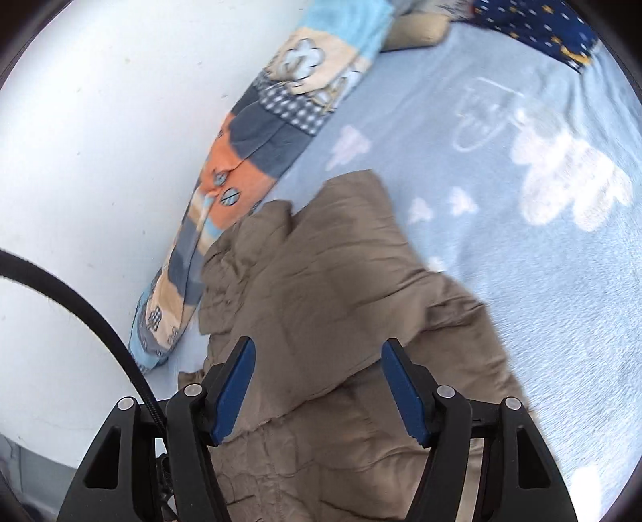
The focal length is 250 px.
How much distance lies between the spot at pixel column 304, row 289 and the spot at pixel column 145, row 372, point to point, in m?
Around 1.081 m.

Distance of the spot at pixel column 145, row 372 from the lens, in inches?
33.9 in or so.

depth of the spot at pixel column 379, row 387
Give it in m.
Close to 0.168 m.

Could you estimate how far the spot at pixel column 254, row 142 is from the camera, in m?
That's 0.440 m.

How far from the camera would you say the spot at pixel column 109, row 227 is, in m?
The camera is 0.873 m from the spot at pixel column 109, row 227.

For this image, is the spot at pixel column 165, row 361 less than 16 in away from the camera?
no

